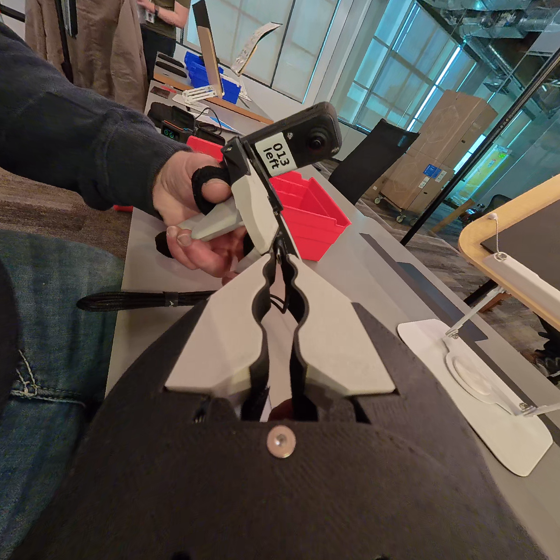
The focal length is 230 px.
<question>For point x=327, y=155 and point x=488, y=288, whose distance to the camera is larger?</question>
<answer>Point x=488, y=288.</answer>
<question>how far away is point x=13, y=438 from the camera in this shot
Roughly is fine.</question>
<answer>Approximately 18cm.</answer>
<question>camera to point x=6, y=511 distance pls
Roughly is fine.</question>
<answer>Approximately 16cm.</answer>
<question>camera to point x=388, y=57 distance pls
Roughly is fine.</question>
<answer>Approximately 438cm.</answer>
<question>What's the range from the camera to point x=1, y=73? Roughly is fine.</question>
<answer>Approximately 20cm.</answer>
